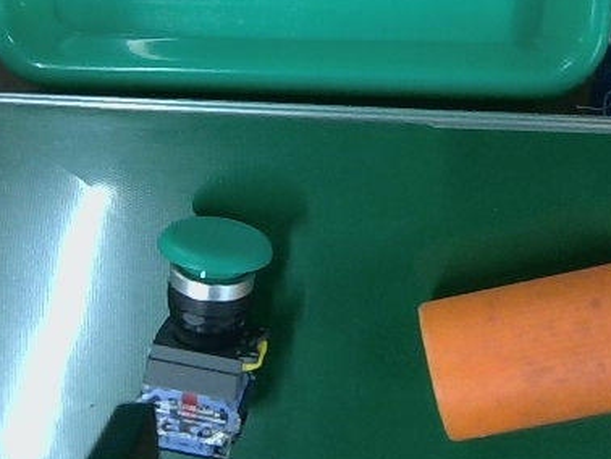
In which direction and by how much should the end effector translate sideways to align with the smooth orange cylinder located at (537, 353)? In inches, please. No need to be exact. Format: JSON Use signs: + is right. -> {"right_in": 2}
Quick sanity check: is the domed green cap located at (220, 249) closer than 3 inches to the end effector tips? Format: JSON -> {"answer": false}
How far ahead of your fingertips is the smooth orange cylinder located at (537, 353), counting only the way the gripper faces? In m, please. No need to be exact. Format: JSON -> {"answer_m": 0.07}
